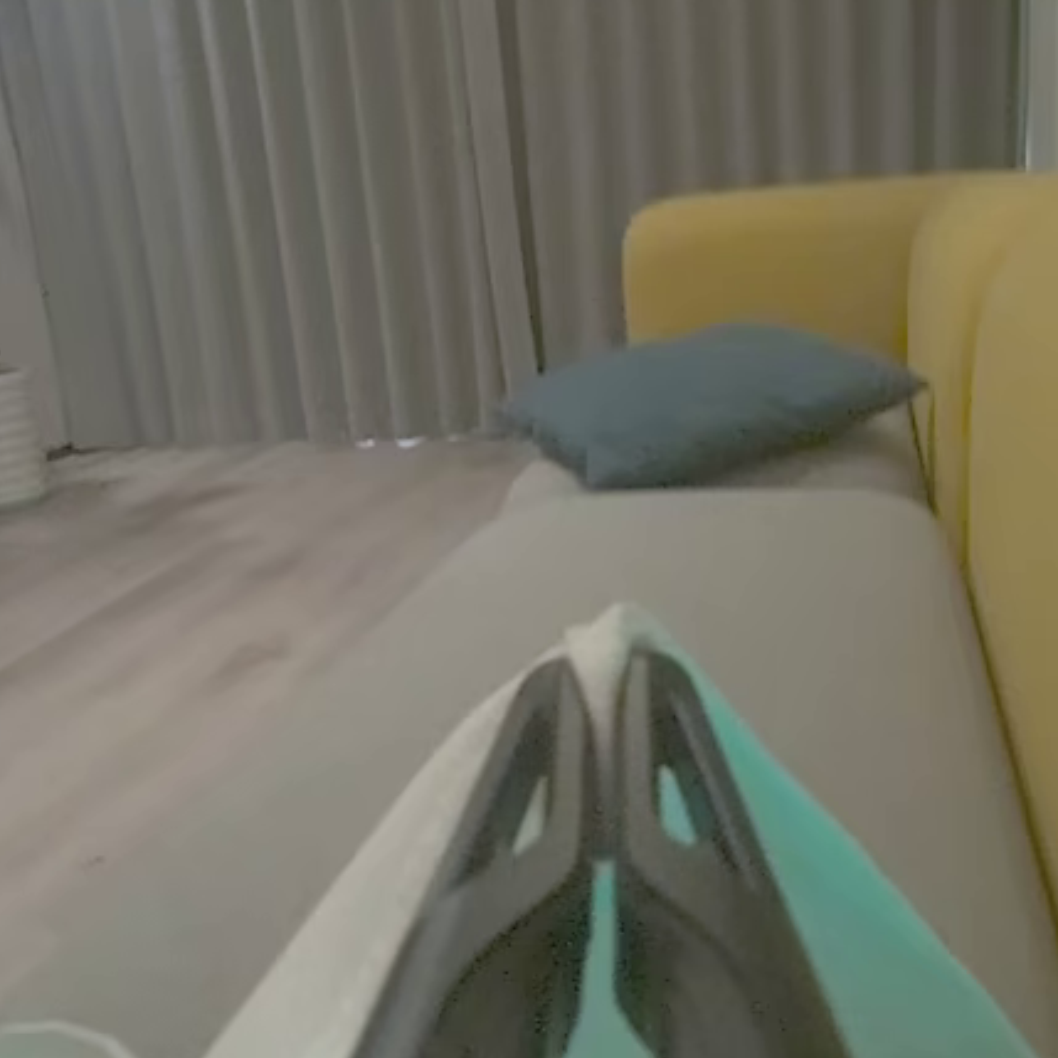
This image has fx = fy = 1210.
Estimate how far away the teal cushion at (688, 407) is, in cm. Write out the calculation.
True size ≈ 46.8 cm
Edge pixels: (537, 445), (880, 360)
Size in pixels = sqrt((880 - 537)^2 + (445 - 360)^2) = 353 px
Depth = focal length * true size / size in pixels = 1210 * 46.8 / 353 = 160.4 cm
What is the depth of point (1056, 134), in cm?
269.7
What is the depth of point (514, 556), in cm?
125.3
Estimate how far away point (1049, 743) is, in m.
0.757
